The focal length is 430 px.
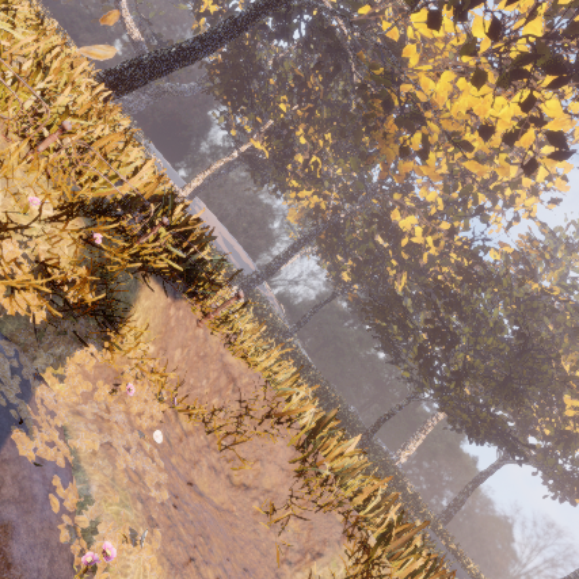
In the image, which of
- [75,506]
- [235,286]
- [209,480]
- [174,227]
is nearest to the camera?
[75,506]

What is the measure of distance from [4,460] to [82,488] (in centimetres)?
96

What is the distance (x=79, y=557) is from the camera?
153 inches

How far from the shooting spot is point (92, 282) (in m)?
6.06

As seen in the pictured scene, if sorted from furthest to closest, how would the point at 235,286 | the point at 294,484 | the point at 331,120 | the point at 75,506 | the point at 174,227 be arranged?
the point at 235,286 > the point at 331,120 > the point at 294,484 > the point at 174,227 > the point at 75,506

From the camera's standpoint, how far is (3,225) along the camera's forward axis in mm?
4836

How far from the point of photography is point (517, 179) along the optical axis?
39858mm

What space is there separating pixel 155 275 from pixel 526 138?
15178 millimetres

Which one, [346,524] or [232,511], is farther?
[346,524]

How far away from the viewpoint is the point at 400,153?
872 inches

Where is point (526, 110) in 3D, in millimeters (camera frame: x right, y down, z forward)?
(8062, -6165, 14617)

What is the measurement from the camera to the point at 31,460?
4033mm

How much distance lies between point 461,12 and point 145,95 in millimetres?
42404

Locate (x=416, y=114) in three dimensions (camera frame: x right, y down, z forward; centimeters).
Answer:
(625, -870, 2089)

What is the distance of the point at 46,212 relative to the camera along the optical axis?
5478mm

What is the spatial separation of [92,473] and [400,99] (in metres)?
21.4

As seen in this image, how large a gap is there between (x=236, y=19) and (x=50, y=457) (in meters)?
18.5

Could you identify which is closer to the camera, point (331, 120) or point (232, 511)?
point (232, 511)

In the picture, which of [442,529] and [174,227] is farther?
[442,529]

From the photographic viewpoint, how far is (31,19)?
12.3 meters

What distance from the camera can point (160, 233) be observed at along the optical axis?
7287 millimetres

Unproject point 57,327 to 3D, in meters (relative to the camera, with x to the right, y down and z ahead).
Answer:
(-2.85, 0.44, 5.27)

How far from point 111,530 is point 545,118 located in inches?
1820
